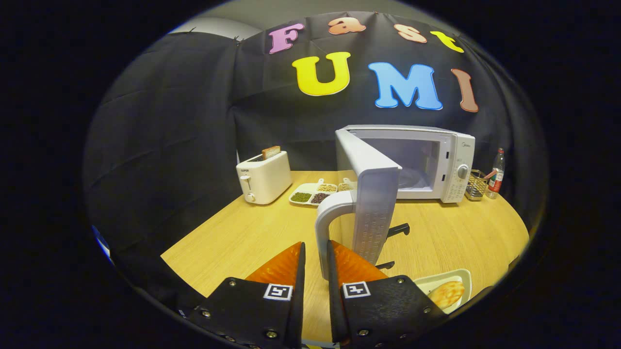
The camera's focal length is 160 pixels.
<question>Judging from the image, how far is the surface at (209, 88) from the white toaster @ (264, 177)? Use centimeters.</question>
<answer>73.6 centimeters</answer>
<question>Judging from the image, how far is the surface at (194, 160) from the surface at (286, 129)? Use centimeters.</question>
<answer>53.5 centimeters</answer>
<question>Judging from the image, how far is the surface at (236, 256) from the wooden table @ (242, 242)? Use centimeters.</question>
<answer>5.5 centimeters</answer>
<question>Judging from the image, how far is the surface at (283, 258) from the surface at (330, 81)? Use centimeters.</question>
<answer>84.2 centimeters</answer>
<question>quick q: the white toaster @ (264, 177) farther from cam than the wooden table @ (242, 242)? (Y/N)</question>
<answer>Y</answer>
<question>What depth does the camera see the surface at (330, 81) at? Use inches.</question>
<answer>25.3 inches</answer>
